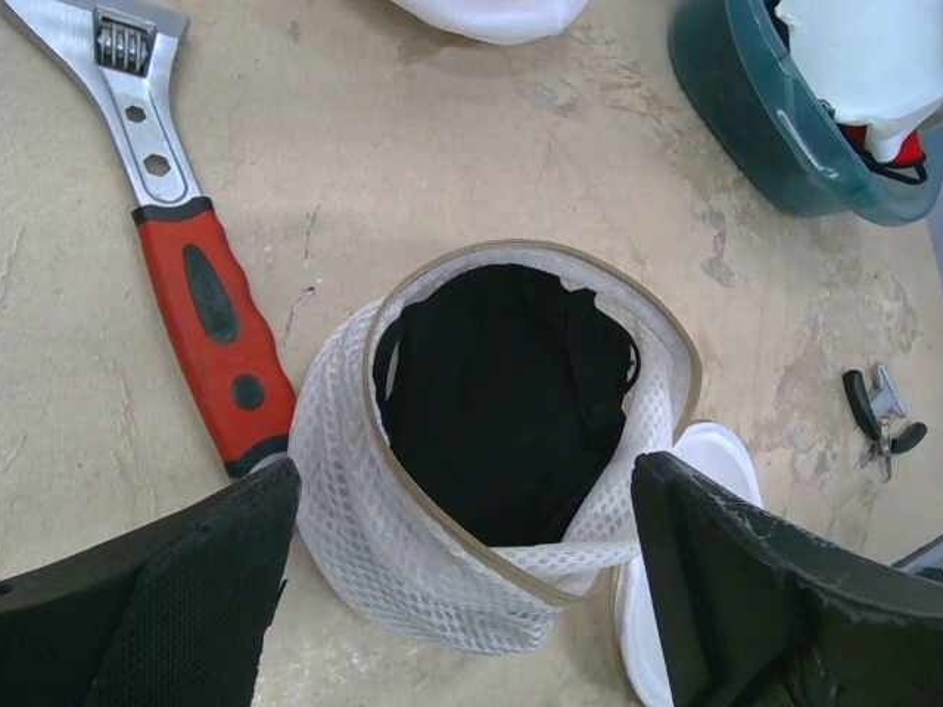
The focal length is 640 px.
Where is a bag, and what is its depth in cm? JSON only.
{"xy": [461, 595], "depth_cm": 20.7}
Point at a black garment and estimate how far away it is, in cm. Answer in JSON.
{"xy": [510, 386], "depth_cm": 26.6}
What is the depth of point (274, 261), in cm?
27.3
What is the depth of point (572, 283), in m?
0.262
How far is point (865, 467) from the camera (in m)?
0.505
